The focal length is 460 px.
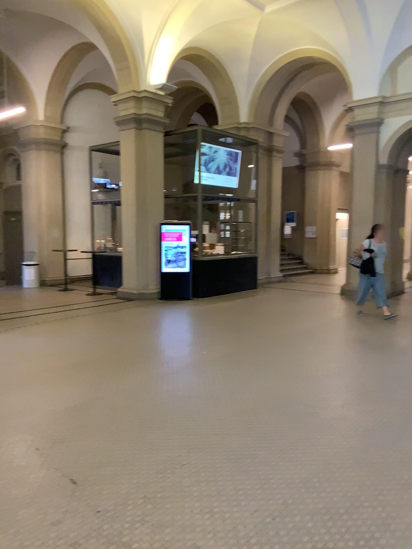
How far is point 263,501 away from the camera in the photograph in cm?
271

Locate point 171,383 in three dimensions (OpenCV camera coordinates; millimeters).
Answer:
(-344, 1186, 4688)

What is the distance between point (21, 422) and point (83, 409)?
0.52 m

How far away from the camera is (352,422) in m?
3.80

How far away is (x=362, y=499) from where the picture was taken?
2725mm

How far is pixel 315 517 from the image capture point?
257cm

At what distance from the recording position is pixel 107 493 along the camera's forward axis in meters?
2.79

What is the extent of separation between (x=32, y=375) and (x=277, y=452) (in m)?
2.86

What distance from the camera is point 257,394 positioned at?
443cm

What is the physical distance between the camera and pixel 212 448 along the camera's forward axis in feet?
11.0

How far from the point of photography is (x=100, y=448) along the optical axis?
11.0 feet

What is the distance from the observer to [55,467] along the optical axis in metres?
3.07

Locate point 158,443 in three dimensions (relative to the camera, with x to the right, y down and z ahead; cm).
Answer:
(-35, 132, 342)

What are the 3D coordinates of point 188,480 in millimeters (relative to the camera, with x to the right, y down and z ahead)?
(-105, 1364, 2936)
